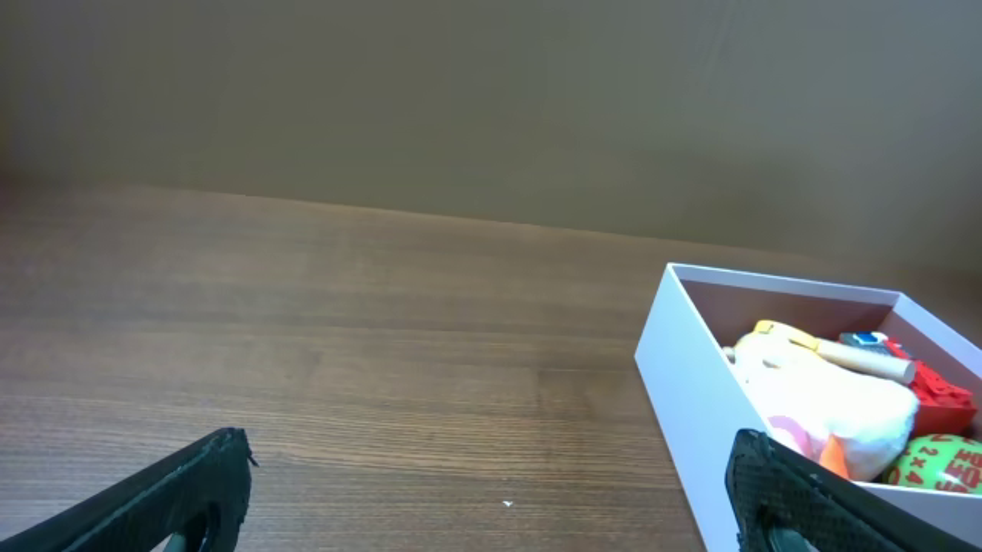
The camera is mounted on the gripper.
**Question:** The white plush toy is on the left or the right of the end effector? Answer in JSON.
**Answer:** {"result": "right"}

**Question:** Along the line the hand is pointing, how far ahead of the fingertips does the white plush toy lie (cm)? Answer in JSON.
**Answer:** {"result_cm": 16.1}

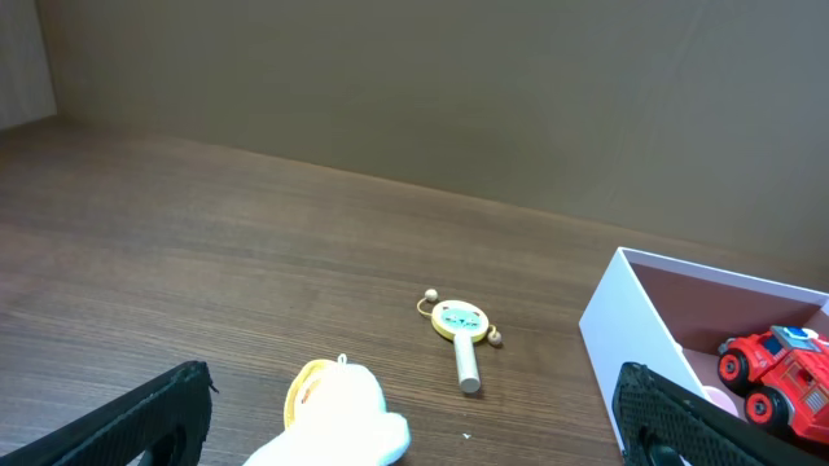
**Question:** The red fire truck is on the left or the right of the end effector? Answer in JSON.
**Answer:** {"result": "right"}

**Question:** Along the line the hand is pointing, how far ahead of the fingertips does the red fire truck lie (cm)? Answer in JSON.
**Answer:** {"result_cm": 18.4}

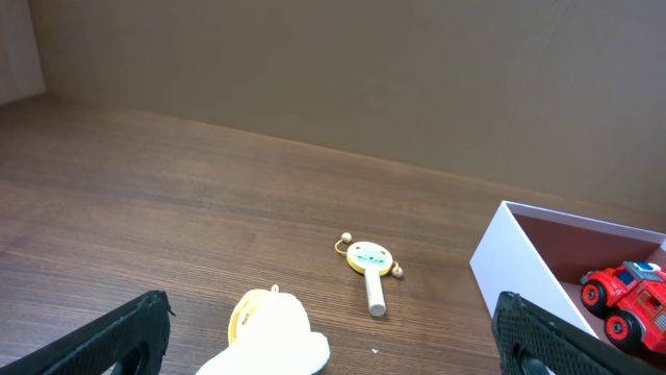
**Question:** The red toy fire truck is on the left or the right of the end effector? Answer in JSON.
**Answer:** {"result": "right"}

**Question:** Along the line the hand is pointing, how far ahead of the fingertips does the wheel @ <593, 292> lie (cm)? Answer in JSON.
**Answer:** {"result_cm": 21.1}

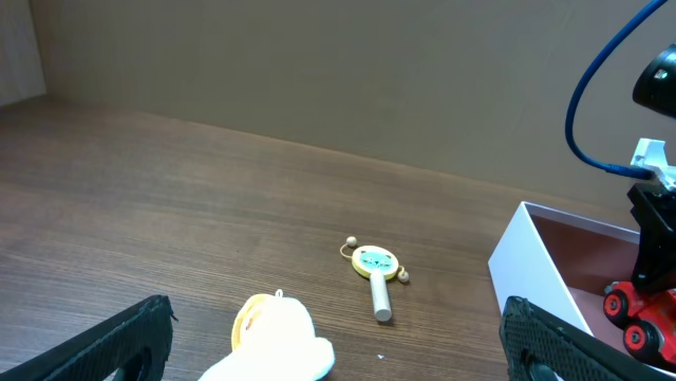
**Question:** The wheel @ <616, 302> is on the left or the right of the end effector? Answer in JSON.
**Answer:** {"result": "right"}

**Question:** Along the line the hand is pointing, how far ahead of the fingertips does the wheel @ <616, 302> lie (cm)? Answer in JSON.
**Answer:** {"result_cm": 19.5}

